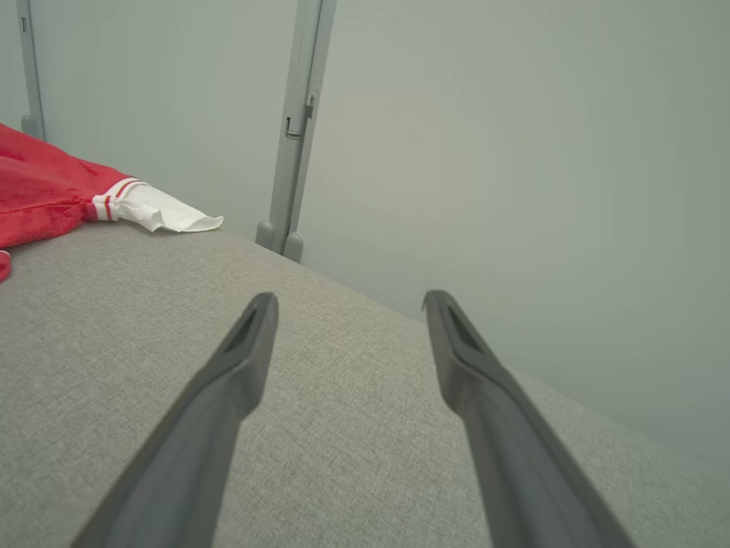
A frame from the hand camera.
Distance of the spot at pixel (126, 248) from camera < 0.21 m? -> no
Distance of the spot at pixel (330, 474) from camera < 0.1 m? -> no
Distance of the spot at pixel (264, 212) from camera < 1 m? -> yes
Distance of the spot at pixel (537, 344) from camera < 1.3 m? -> yes
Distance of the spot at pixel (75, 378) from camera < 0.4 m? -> yes
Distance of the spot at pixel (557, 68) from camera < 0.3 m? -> no
